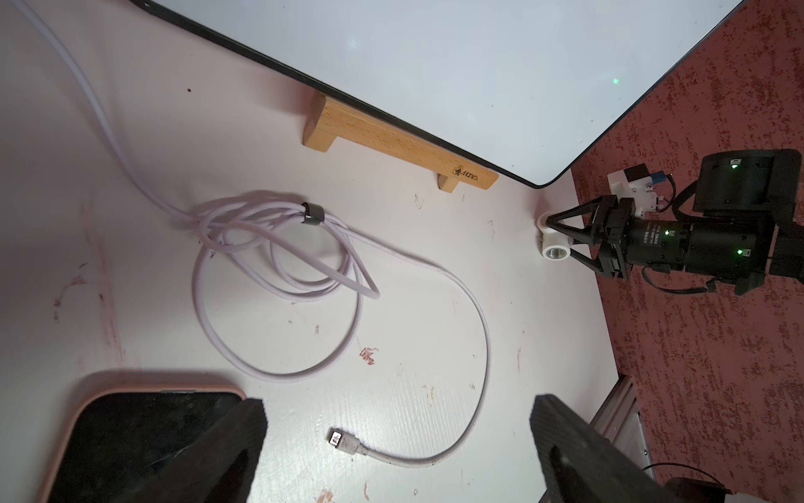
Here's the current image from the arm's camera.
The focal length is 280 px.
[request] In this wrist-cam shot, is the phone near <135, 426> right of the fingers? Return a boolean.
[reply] False
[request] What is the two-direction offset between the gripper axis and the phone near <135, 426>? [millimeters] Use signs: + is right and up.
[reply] (-130, -48)
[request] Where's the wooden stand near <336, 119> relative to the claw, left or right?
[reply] left
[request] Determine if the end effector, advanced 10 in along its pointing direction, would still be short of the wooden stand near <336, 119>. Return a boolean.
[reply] False
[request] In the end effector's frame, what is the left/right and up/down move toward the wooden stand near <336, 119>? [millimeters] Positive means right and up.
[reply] (-42, 75)
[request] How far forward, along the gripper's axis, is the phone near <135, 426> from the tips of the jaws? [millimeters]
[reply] 25
